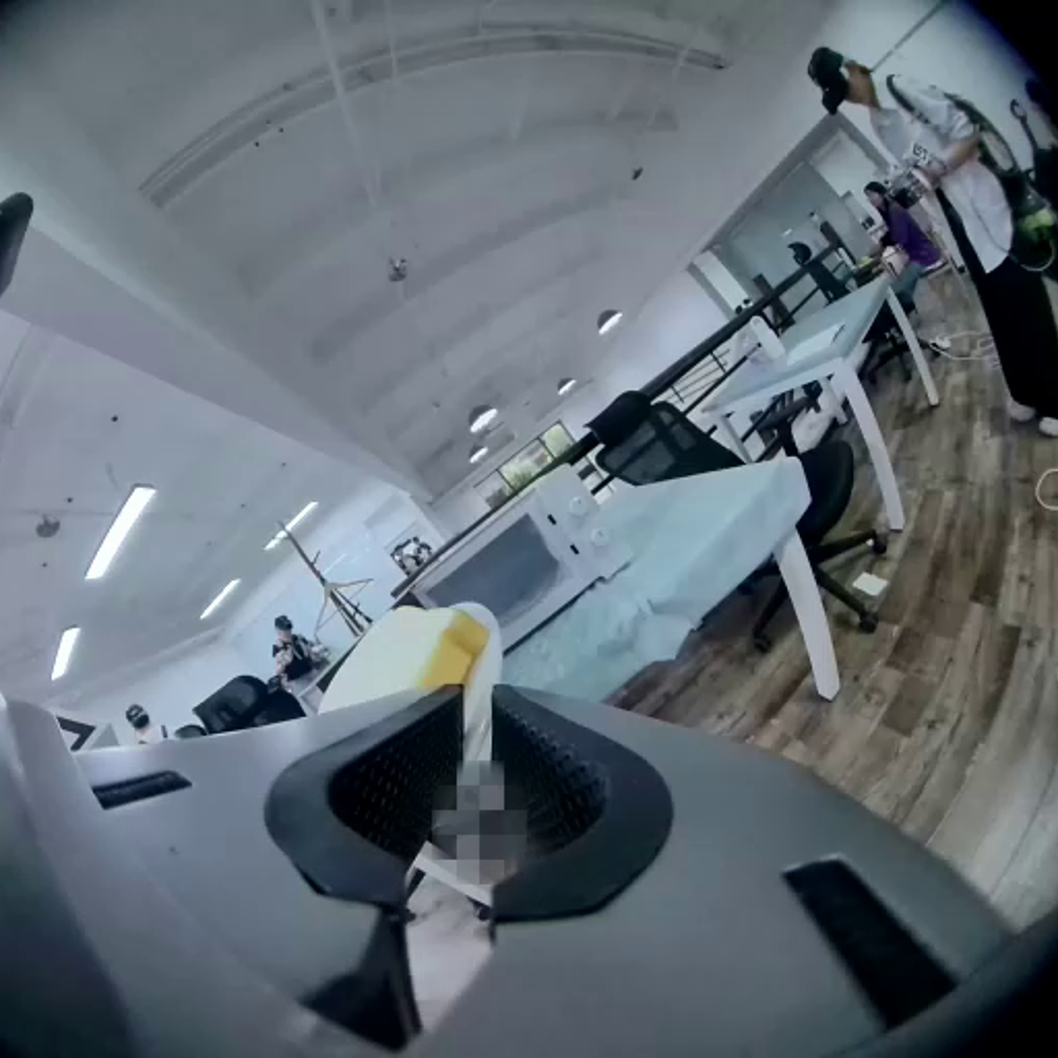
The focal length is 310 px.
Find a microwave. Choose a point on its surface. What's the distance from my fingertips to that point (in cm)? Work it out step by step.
Where the fingertips would meet: pixel (466, 678), depth ≈ 10.7 cm
Microwave: pixel (542, 548), depth ≈ 66.2 cm
Forward = object depth − fingertip depth = 66.2 − 10.7 = 55.5 cm
Right of the fingertips ≈ 12.8 cm
Down from the fingertips ≈ -1.5 cm
Straight-line distance = √(forward² + right² + down²) = √(55.5² + 12.8² + (-1.5)²) = 57.0 cm
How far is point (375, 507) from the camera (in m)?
5.41
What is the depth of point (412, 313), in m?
3.12
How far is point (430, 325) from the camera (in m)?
3.45
